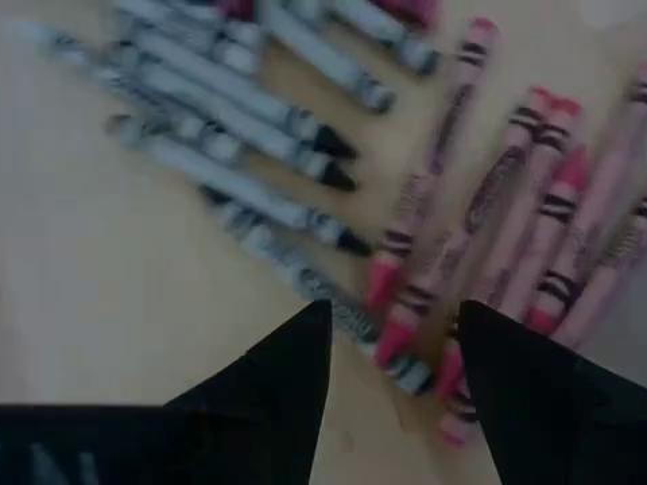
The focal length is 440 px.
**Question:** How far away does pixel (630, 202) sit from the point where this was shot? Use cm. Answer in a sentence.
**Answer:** In this image, the depth of pixel (630, 202) is roughly 12 centimetres.

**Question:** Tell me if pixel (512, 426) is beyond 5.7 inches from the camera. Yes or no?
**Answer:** no

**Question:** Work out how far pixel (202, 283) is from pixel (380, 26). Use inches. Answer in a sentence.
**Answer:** Between pixel (202, 283) and pixel (380, 26), the distance is 4 inches.

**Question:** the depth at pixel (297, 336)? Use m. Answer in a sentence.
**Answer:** In this image, the depth of pixel (297, 336) is roughly 0.08 metres.

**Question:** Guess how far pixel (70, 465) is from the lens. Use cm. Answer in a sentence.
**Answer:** The depth of pixel (70, 465) is 4 centimetres.

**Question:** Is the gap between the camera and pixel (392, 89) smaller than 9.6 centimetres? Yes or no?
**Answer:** no

